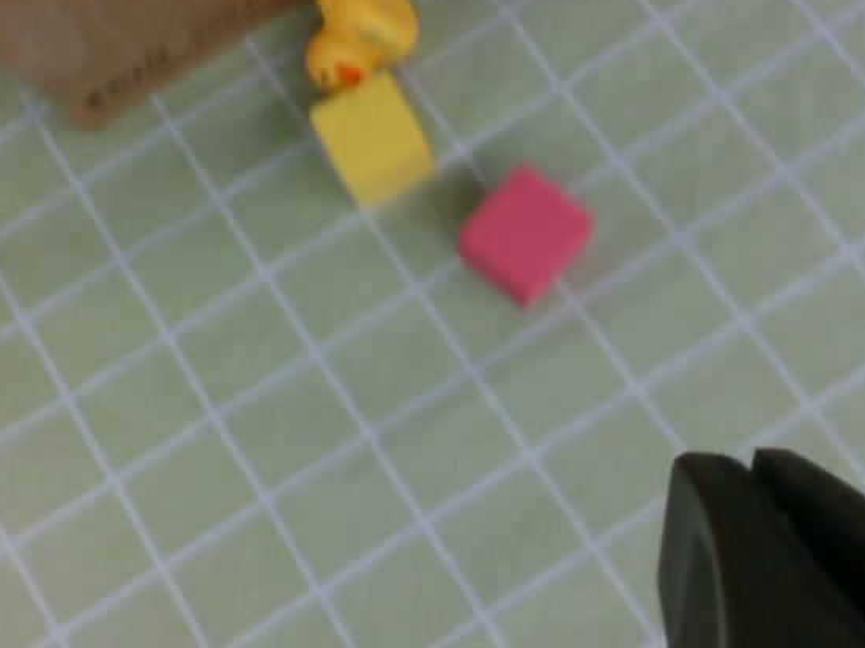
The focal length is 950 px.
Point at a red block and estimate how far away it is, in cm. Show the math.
Pixel: (527, 230)
Opposite edges: (490, 279), (558, 191)
Size in the image = √((558 − 490)² + (279 − 191)²) = 111 px
Actual size ≈ 4.3 cm
Distance from the camera = focal length × actual size ÷ size in the image = 950 × 4.3 ÷ 111 = 36.8 cm
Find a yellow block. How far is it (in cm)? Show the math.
Pixel: (366, 126)
Opposite edges: (347, 90), (401, 192)
Size in the image = √((401 − 347)² + (192 − 90)²) = 115 px
Actual size ≈ 5.0 cm
Distance from the camera = focal length × actual size ÷ size in the image = 950 × 5.0 ÷ 115 = 41.3 cm
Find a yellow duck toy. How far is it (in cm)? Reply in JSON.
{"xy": [366, 33], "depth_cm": 38.3}
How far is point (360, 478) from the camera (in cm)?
38.6
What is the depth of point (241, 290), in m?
0.408
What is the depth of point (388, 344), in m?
0.396
